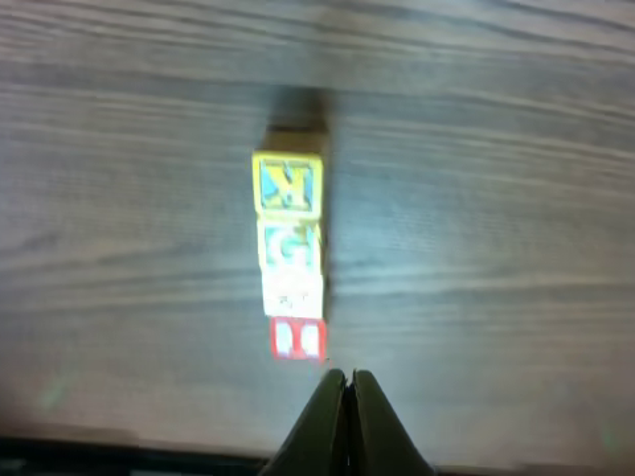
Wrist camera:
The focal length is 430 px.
The distance between the lens and the red block @ (x=300, y=340) is 0.232 m.
The distance between the lens and the point at (x=435, y=224) is 0.220 m.
The distance between the lens and the point at (x=421, y=265) is 0.235 m.
The distance between the lens and the point at (x=531, y=229) is 0.215 m.
The distance between the lens and the point at (x=565, y=220) is 0.211 m.
The distance between the lens and the point at (x=418, y=263) is 0.234 m.
The Euclidean distance from the point at (x=531, y=229) to the red block @ (x=300, y=340) measures 0.135 m.
